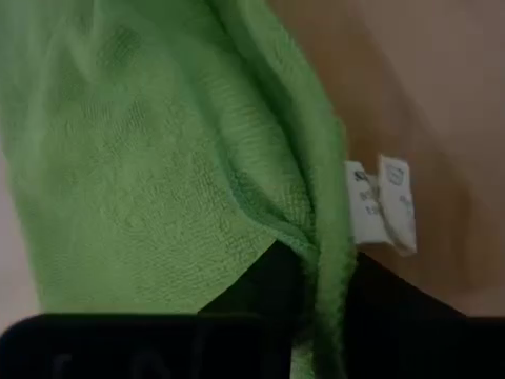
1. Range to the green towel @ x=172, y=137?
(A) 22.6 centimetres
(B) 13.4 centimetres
B
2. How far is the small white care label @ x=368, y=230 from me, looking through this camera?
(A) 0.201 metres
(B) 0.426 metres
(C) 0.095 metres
C
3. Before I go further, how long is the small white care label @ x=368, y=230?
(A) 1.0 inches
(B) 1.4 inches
A
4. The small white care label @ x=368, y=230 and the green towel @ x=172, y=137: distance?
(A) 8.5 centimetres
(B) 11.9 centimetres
A
